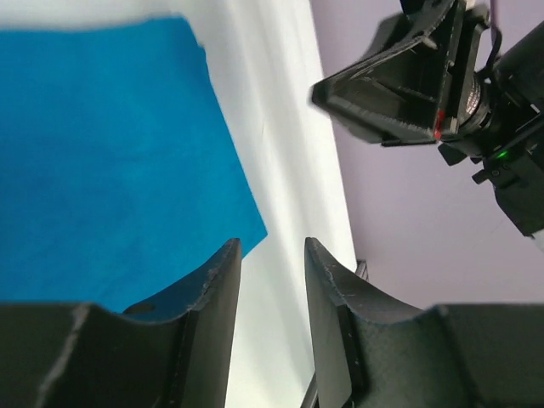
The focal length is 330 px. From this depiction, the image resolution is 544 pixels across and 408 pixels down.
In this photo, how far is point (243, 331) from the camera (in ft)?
1.182

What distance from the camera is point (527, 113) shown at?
0.279 m

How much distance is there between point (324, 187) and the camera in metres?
0.579

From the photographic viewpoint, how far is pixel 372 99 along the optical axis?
233mm

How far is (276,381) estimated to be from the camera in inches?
16.65

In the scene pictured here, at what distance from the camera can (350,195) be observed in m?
0.716

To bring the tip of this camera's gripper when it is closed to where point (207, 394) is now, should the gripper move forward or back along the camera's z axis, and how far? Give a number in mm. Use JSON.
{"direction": "back", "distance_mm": 69}

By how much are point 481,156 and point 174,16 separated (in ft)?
0.996

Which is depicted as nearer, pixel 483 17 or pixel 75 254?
pixel 75 254

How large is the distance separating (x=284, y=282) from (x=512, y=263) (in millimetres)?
496

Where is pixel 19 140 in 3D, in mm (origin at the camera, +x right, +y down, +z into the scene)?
(-135, -35, 174)

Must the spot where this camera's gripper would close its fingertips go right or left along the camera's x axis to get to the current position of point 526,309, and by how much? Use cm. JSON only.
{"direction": "right", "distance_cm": 2.8}

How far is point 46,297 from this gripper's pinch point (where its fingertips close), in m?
0.135

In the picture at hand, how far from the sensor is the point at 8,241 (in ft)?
0.557

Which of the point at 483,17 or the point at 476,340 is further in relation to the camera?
the point at 483,17

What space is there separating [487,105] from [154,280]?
30.0 cm

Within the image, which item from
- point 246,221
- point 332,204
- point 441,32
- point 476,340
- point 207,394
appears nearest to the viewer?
point 476,340

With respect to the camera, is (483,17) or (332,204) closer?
(483,17)

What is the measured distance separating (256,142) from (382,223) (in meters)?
0.436

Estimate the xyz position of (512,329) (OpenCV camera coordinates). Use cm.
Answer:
(2.4, 1.2, 3.3)

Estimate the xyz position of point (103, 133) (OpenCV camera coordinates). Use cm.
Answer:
(-11.2, -4.8, 21.5)

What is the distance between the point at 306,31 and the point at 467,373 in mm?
575

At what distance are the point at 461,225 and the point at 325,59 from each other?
1.364 feet

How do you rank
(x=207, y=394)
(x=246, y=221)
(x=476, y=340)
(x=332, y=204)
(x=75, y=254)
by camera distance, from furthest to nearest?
(x=332, y=204) > (x=246, y=221) > (x=75, y=254) > (x=207, y=394) > (x=476, y=340)

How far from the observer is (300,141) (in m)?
0.497

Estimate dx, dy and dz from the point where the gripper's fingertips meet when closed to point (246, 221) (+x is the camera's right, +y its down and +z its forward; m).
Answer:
(-0.029, -0.002, 0.201)

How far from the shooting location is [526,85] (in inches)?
10.43
